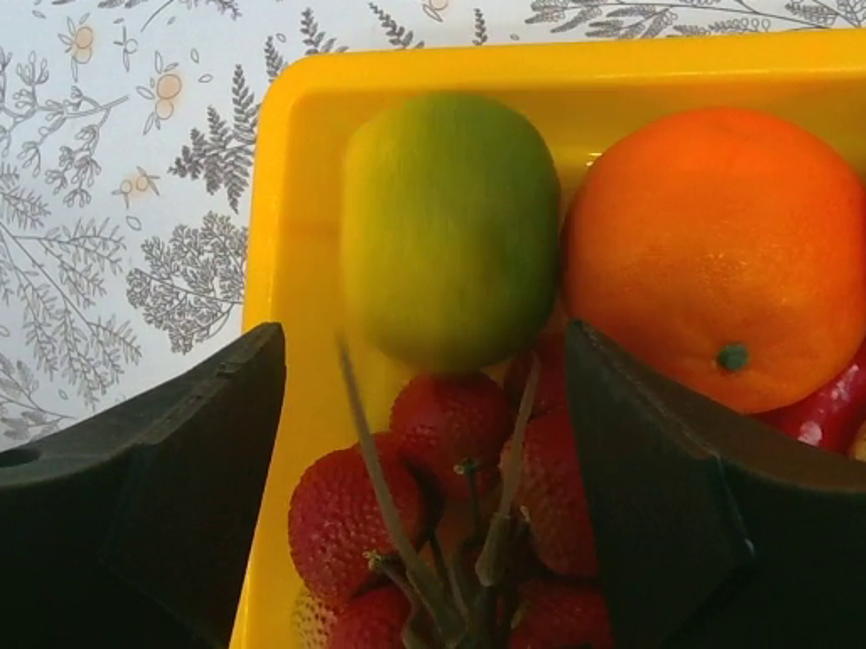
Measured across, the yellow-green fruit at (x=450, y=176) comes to 5.5 cm.
